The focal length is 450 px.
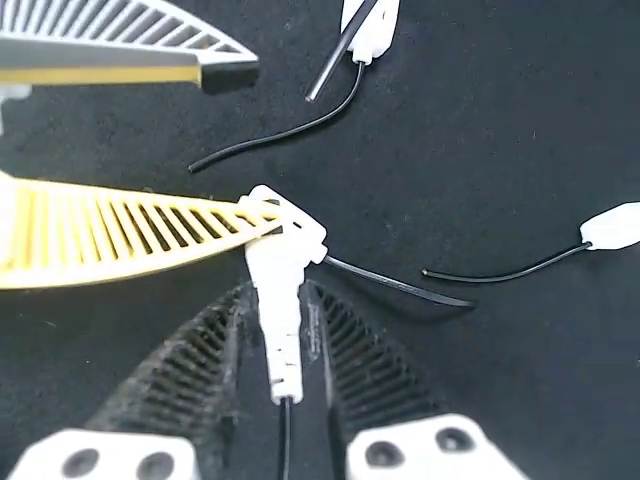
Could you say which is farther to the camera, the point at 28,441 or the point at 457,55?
the point at 457,55

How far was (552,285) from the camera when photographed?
0.317 metres

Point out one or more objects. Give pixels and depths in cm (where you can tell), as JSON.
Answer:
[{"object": "white plug", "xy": [278, 334], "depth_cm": 12.6}, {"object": "white socket block", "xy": [286, 232]}]

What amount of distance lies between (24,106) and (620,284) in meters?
0.400

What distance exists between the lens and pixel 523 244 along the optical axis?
1.022 feet

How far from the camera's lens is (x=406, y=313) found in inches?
11.48

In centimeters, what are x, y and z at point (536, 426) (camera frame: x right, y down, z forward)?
(15.2, 13.3, 31.3)

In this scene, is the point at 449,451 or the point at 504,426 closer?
the point at 449,451

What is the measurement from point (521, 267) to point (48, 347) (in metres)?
0.294

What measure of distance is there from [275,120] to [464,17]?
0.484 feet

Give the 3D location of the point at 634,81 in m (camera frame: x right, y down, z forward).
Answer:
(0.237, -0.113, 0.335)

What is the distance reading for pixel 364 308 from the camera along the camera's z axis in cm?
28.6

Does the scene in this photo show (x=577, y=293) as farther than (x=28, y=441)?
Yes

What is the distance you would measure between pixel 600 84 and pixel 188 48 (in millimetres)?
323

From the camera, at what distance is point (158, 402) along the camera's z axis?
8.6cm

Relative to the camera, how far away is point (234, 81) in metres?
0.128

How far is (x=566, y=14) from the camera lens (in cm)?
32.2

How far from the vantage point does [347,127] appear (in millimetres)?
283
